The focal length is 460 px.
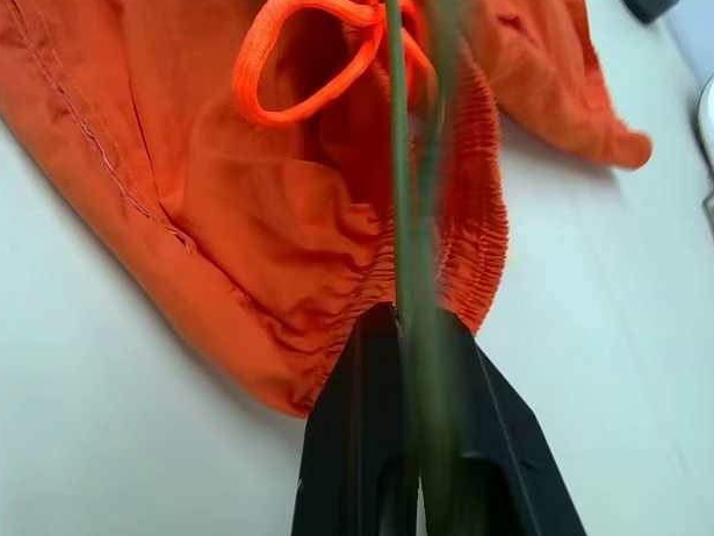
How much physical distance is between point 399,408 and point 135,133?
121mm

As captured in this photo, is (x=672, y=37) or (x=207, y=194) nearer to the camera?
(x=207, y=194)

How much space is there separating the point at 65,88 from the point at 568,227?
26.2 centimetres

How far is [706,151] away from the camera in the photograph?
463 mm

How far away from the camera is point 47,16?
0.136 metres

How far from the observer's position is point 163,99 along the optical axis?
146 millimetres

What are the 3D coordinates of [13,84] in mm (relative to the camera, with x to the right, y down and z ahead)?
(-95, -51, 125)

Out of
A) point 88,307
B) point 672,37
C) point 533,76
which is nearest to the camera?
point 88,307

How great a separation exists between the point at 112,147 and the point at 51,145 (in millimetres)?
15

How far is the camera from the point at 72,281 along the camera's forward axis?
0.393 feet

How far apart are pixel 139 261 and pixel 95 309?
17 mm

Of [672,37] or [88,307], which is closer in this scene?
[88,307]

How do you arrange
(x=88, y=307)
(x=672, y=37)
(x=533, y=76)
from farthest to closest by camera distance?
(x=672, y=37) → (x=533, y=76) → (x=88, y=307)

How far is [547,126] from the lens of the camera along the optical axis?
0.267 metres

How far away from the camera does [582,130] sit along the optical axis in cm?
27.2

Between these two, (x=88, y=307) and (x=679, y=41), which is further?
(x=679, y=41)

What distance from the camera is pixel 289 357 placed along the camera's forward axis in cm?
12.2

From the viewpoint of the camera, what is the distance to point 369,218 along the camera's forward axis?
151mm

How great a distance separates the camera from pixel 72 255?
12.2 centimetres

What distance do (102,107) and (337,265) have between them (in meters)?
0.085

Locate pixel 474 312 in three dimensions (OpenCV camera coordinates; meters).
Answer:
(0.031, 0.012, 0.120)

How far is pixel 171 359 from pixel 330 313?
0.046m

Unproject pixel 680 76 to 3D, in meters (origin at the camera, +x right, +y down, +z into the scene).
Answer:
(0.365, -0.216, 0.514)
